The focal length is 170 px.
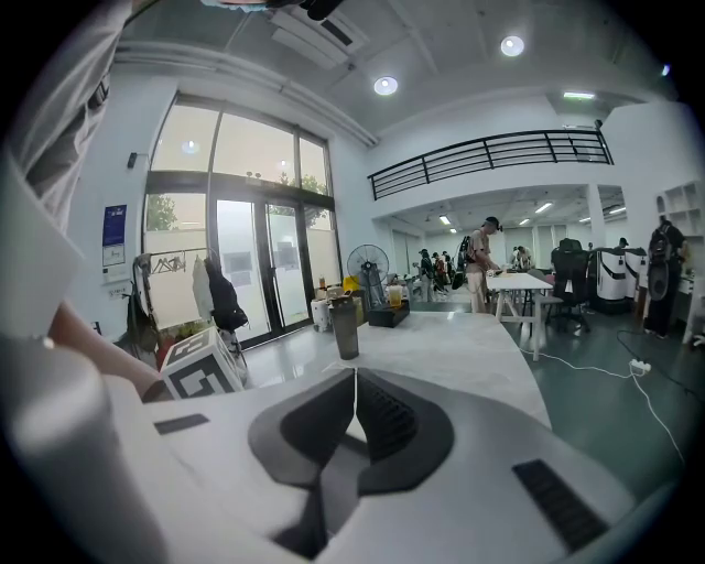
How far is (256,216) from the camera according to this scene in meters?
2.490

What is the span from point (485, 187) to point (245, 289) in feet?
16.670

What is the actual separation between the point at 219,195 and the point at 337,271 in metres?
2.830

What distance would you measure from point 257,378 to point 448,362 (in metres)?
2.018

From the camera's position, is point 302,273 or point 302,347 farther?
point 302,273

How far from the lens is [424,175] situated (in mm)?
3563

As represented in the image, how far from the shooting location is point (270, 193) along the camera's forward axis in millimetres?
2598

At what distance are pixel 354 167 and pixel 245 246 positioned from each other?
344.6 cm

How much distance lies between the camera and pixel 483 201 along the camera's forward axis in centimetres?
333.0

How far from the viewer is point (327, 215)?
12.307 feet

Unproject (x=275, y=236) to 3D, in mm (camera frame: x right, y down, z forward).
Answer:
(-1467, -900, 2811)

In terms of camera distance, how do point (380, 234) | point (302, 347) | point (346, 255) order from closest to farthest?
point (302, 347) → point (346, 255) → point (380, 234)

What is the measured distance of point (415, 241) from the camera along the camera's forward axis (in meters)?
7.556

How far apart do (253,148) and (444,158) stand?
418.2cm

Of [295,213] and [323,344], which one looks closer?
[323,344]

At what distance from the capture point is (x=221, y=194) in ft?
6.548

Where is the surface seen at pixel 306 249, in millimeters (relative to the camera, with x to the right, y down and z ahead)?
(-1007, -733, 3282)

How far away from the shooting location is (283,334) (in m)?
2.908

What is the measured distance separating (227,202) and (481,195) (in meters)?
5.034

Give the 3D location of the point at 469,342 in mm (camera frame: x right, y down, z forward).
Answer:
(417, 208, 525)

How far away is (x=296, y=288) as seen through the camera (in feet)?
10.391

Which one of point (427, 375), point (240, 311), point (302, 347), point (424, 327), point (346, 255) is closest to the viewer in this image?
point (427, 375)

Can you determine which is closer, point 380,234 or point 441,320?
point 441,320
